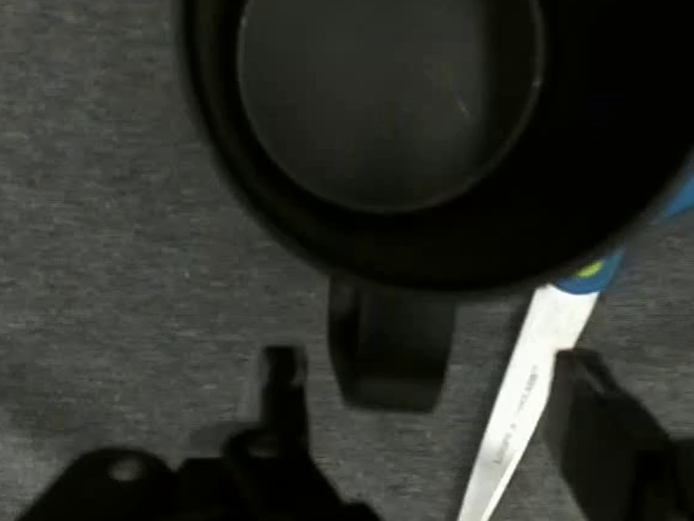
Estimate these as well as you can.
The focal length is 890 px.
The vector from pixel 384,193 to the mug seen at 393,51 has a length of 35 millimetres.
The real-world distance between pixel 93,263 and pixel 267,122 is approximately 59 millimetres.
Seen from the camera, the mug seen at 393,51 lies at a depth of 225 millimetres.
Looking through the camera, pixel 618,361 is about 250 millimetres away.
